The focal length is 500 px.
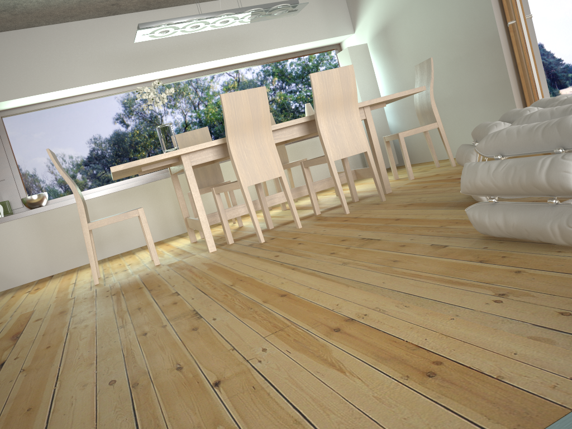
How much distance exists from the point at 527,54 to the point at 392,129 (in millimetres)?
2657

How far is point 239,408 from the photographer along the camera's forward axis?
1117 millimetres

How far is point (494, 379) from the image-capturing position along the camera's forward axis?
0.95 meters

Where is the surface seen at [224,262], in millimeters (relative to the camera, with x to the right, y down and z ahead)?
(-370, 379, 2997)

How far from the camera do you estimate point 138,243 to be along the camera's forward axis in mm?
5322

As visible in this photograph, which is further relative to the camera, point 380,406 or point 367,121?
point 367,121

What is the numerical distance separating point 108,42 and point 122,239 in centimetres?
210

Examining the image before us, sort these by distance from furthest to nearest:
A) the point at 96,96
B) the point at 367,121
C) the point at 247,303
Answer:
the point at 96,96, the point at 367,121, the point at 247,303

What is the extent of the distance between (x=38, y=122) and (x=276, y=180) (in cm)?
271

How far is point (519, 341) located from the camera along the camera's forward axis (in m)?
1.06

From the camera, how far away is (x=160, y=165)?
11.9 feet

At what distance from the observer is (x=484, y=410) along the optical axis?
0.86 meters

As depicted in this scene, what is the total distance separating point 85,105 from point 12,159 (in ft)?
3.12

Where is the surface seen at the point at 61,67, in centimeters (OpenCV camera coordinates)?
(-231, -135, 508)

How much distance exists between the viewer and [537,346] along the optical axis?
40.1 inches

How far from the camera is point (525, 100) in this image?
4464mm

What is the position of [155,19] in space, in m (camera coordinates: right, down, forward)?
(-1.44, -1.98, 5.44)

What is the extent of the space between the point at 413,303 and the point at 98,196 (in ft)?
14.5

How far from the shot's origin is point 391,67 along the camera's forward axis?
588 cm

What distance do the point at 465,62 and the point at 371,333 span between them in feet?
13.7

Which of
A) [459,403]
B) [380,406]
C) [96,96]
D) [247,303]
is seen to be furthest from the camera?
[96,96]

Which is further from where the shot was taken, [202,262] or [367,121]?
[367,121]

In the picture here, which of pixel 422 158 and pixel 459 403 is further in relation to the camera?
pixel 422 158
